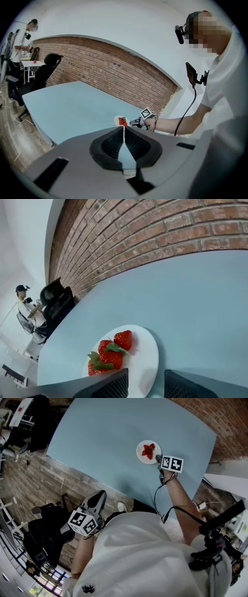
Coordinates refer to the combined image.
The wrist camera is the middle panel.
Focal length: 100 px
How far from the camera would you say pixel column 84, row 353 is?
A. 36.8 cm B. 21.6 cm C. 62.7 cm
B
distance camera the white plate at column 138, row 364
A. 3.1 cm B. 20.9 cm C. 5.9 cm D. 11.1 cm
D
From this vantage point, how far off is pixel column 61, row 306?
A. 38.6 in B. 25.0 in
A
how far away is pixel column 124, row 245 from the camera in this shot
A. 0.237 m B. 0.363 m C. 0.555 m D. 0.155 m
C
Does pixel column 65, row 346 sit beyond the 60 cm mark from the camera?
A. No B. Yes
A
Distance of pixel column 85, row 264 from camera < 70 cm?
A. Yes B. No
B
